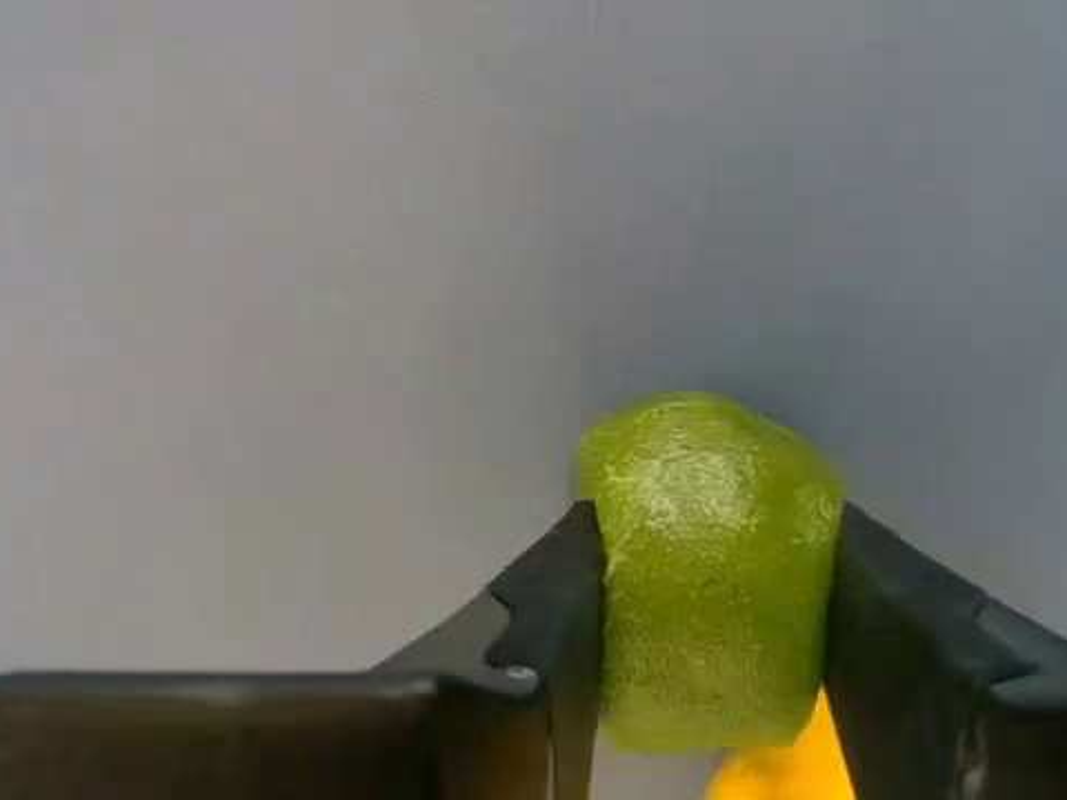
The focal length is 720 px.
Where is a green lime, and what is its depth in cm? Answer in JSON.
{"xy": [710, 565], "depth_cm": 9.0}
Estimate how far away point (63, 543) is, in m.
0.131
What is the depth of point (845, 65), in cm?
10.7
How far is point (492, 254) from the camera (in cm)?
11.3
